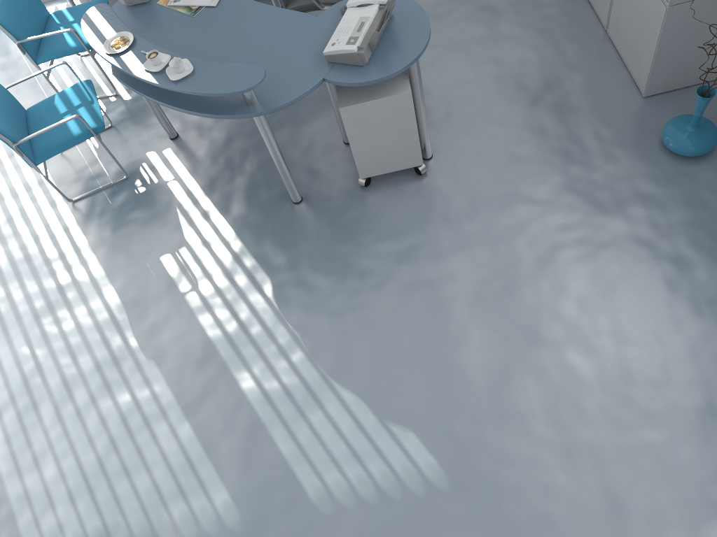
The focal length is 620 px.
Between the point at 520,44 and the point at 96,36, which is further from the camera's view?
the point at 520,44

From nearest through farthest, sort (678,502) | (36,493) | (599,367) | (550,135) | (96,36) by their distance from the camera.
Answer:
1. (678,502)
2. (599,367)
3. (36,493)
4. (96,36)
5. (550,135)

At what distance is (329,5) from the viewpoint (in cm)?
365

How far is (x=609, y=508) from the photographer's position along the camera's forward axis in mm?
2400

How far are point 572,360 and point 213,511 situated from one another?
5.57 feet

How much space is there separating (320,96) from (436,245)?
1.36 metres

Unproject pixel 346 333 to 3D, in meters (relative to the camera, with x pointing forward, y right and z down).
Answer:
(3.00, -0.06, 0.31)

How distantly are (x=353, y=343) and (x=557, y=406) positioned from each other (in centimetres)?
95

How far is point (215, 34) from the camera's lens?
124 inches

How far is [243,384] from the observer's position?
2.97 m

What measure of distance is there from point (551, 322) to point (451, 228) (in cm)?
70

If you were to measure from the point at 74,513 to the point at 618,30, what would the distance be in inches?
148

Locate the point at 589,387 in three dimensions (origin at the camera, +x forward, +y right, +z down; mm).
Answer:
(2650, 988, 506)

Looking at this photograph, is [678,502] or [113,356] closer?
[678,502]

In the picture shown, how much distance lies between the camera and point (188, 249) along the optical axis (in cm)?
346

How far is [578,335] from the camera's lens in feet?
9.10

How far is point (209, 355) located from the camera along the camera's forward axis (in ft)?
10.1

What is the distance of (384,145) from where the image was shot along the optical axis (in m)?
3.19

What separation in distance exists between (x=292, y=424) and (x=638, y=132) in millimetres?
2323

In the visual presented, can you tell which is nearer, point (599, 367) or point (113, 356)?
point (599, 367)

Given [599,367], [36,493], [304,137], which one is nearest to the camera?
[599,367]

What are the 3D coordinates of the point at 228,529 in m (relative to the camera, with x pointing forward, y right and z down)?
(2.64, -0.55, 1.11)

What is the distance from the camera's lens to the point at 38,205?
3865 millimetres
